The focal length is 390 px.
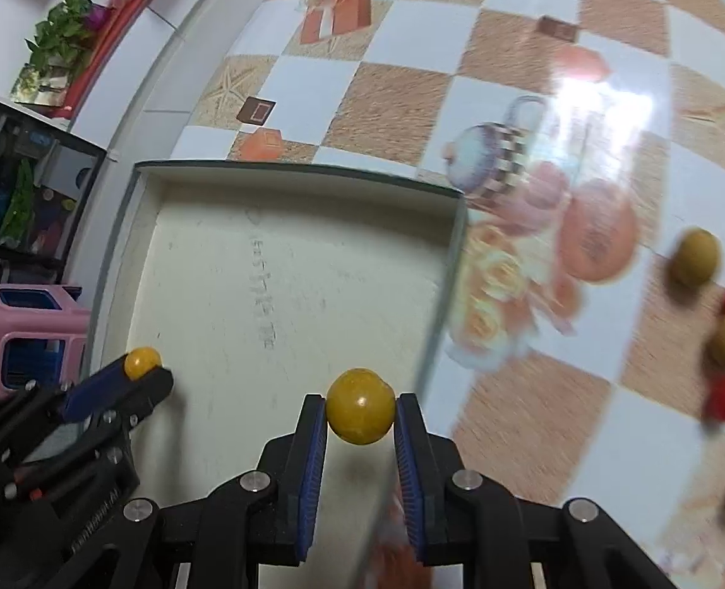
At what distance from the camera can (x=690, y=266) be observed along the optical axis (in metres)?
0.125

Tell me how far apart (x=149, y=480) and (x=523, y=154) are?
0.308m

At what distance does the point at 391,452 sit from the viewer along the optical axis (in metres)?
0.173

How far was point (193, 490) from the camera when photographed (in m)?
0.205

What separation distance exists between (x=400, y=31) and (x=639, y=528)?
31.7 cm

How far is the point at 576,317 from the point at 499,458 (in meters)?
0.073

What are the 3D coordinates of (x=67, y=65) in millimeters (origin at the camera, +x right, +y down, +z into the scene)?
(-1081, -862, 932)

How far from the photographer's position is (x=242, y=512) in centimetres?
6.0

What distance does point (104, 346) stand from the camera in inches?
8.76

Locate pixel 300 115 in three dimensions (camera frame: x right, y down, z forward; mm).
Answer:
(-39, -113, 225)

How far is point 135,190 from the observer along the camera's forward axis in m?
0.218

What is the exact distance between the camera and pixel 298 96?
0.228m

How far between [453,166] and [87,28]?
1601mm

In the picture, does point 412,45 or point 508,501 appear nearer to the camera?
point 508,501

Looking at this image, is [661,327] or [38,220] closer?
[661,327]

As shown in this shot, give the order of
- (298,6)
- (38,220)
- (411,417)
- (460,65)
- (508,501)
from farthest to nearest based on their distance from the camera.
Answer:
(38,220)
(298,6)
(460,65)
(411,417)
(508,501)

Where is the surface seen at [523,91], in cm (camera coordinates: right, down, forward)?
(8.8, -11.2, 18.0)

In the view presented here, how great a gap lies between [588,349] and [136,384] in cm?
21.7

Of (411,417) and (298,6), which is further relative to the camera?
(298,6)

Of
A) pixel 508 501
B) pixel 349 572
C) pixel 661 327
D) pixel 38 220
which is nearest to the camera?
pixel 508 501

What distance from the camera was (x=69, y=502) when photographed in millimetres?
99

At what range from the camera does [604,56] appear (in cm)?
16.4

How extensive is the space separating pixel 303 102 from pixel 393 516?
0.246 m
